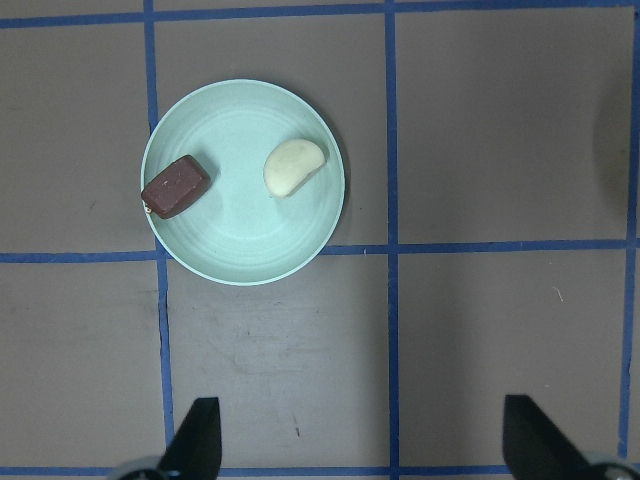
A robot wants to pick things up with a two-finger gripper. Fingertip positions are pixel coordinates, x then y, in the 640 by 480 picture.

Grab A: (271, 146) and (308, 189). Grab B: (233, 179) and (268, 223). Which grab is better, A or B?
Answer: A

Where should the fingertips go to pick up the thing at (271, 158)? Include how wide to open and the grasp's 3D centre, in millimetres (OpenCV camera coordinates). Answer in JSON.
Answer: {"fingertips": [[269, 142], [312, 190]], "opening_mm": 63, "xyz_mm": [-33, -72, 458]}

